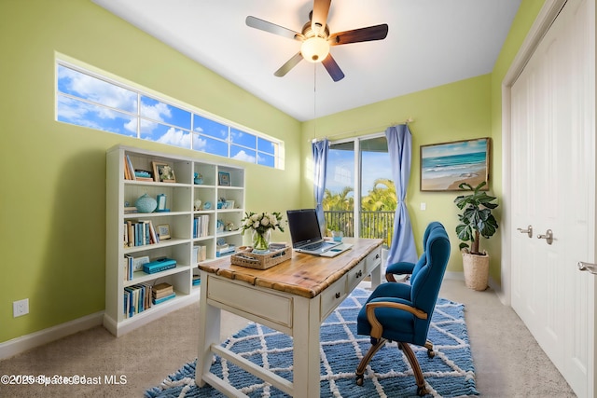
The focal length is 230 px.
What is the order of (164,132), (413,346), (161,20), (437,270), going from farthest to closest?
(164,132) → (161,20) → (413,346) → (437,270)

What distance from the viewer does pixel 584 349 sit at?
52.9 inches

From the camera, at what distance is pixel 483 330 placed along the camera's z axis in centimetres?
212

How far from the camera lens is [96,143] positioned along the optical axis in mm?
2145

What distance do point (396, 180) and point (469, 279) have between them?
1.70 meters

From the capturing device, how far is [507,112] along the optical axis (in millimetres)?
2646

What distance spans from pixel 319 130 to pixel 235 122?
6.25 feet

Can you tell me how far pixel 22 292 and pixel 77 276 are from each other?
319 millimetres

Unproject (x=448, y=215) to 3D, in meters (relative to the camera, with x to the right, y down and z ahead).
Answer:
(2.26, 0.25, 3.54)

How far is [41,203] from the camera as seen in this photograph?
6.12ft

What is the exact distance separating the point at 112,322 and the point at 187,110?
7.89ft

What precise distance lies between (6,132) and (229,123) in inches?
87.5

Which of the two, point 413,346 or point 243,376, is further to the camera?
point 413,346

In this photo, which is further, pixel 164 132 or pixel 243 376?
pixel 164 132

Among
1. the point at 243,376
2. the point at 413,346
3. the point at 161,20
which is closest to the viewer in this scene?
the point at 243,376

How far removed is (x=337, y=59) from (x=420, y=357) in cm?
318

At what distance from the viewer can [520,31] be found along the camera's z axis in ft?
7.00

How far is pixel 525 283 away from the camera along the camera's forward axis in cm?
220

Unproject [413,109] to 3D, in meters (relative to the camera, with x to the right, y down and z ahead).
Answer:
(1.88, -1.46, 3.82)

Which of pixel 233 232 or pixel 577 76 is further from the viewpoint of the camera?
pixel 233 232

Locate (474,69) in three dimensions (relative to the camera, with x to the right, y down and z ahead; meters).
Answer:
(2.38, -1.75, 3.17)

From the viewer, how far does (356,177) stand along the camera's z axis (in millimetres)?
4434

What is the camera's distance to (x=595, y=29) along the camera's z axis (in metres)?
1.22
